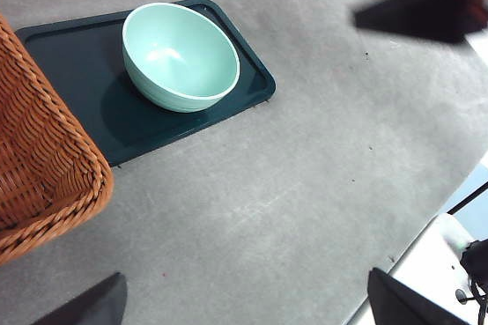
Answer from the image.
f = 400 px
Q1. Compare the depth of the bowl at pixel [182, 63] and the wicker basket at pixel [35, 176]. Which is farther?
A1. bowl

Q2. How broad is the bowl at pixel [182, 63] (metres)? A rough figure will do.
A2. 0.12

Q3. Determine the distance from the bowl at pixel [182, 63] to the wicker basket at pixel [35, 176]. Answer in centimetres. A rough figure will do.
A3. 21

